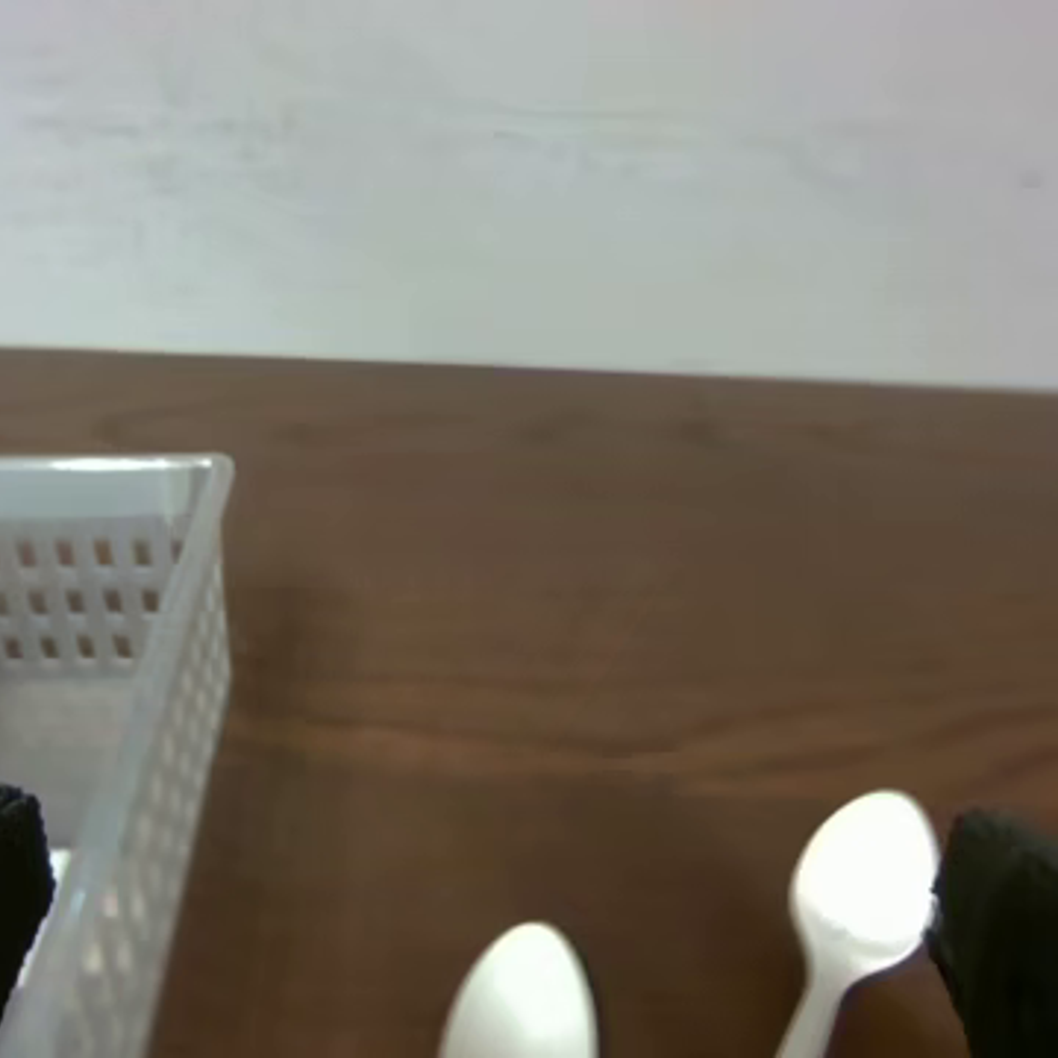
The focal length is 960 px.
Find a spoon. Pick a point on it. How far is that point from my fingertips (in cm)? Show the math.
Where the fingertips would meet: at (482, 875), depth ≈ 9.5 cm
Spoon: at (868, 862), depth ≈ 28.6 cm
Ahead = object depth - fingertip depth = 28.6 - 9.5 = 19.1 cm
Right of the fingertips ≈ 11.6 cm
Down from the fingertips ≈ 6.7 cm
Distance = sqrt(ahead^2 + right^2 + down^2) = sqrt(19.1^2 + 11.6^2 + 6.7^2) = 23.3 cm
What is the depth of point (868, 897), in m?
0.278
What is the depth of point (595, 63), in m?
0.517
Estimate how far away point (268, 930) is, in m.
0.277
